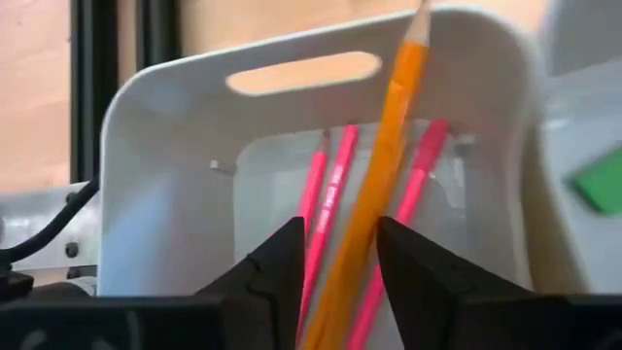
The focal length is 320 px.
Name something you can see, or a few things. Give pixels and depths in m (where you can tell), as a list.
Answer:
- orange pencil (383, 185)
- grey bin (175, 194): 0.145 m

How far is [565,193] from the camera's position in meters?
0.135

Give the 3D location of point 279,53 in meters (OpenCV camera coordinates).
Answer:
(-0.011, -0.040, 0.102)

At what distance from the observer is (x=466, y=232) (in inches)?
5.59

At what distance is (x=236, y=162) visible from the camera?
0.592 ft

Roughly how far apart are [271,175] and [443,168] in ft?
0.291

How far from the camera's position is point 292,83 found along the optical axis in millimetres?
182

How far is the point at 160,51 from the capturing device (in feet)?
0.634

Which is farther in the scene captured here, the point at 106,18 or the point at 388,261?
the point at 106,18

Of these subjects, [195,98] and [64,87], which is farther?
[64,87]

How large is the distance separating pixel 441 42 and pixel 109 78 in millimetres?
209

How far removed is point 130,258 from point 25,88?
200mm

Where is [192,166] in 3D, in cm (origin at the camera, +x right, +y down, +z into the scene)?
(-6.0, -0.6, 15.5)

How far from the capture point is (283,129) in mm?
169

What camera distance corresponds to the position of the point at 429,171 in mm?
148

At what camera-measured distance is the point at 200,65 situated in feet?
0.363

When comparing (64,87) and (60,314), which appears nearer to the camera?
(60,314)

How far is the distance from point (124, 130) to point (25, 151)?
0.169m
